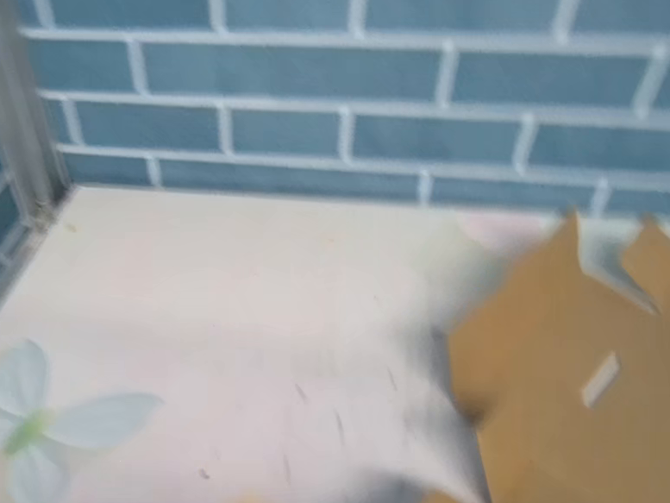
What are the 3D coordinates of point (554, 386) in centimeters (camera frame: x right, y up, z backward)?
(11.2, -6.9, -31.8)

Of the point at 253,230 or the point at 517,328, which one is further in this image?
the point at 253,230

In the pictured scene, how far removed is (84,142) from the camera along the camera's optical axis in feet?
1.606

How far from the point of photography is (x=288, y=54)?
1.456 feet

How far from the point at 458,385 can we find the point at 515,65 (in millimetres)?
222

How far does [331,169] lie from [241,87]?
90 millimetres

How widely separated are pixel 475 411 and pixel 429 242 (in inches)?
5.17

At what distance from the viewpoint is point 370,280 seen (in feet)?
1.224

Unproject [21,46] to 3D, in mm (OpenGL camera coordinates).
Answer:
(-237, 140, -442)

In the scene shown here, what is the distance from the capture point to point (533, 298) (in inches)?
14.15

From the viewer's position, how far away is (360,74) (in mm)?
448

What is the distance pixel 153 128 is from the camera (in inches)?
18.90

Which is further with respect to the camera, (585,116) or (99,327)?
(585,116)

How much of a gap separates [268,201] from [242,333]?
12.6 cm

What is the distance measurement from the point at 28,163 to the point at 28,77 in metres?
0.061

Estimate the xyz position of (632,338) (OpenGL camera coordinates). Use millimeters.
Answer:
(161, -49, -348)

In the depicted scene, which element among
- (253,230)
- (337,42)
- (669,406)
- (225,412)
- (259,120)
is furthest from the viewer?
(259,120)

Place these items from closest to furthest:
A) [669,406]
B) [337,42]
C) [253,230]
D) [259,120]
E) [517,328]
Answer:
[669,406] < [517,328] < [253,230] < [337,42] < [259,120]

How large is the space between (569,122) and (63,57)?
36.9 cm

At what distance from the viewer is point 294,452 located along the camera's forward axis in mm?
273

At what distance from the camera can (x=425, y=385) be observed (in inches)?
12.27

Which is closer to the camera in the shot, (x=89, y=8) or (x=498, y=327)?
(x=498, y=327)

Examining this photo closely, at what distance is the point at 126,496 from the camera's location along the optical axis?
0.246 m
